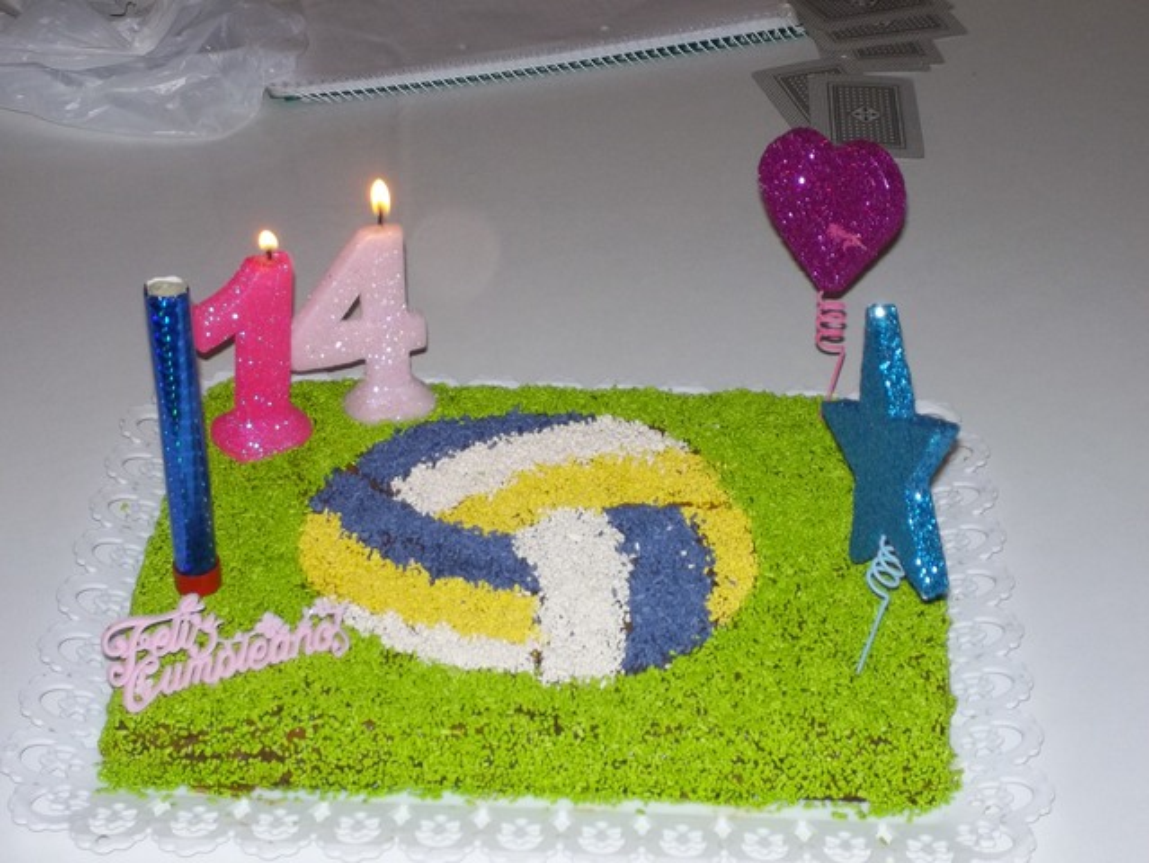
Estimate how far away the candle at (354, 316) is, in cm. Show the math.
Edges: (374, 179), (400, 422)
Real size ≈ 10.8 cm
Size in pixels = √((400 - 374)² + (422 - 179)²) = 244 px
Focal length ≈ 2290 px
Distance = focal length × real size / size in pixels = 2290 × 10.8 / 244 = 101.4 cm
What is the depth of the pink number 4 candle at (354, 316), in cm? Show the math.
Edges: (374, 179), (400, 422)
Real size ≈ 10.8 cm
Size in pixels = √((400 - 374)² + (422 - 179)²) = 244 px
Distance = focal length × real size / size in pixels = 2290 × 10.8 / 244 = 101.4 cm
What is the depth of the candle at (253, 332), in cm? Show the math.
Edges: (259, 233), (284, 452)
Real size ≈ 9.6 cm
Size in pixels = √((284 - 259)² + (452 - 233)²) = 220 px
Distance = focal length × real size / size in pixels = 2290 × 9.6 / 220 = 99.9 cm
